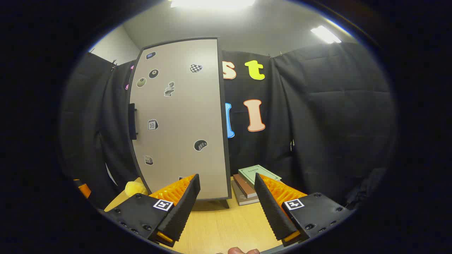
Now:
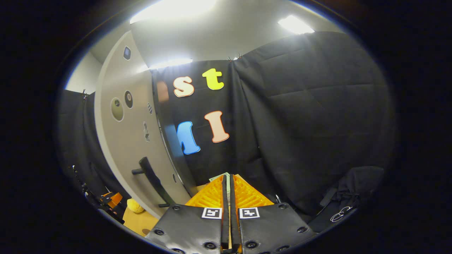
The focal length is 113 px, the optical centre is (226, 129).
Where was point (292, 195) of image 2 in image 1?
hidden
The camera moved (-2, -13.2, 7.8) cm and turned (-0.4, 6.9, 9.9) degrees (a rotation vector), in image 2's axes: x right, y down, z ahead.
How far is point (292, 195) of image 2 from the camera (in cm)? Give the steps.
Same point in image 1: hidden, so can't triangulate
Depth ≈ 81.8 cm
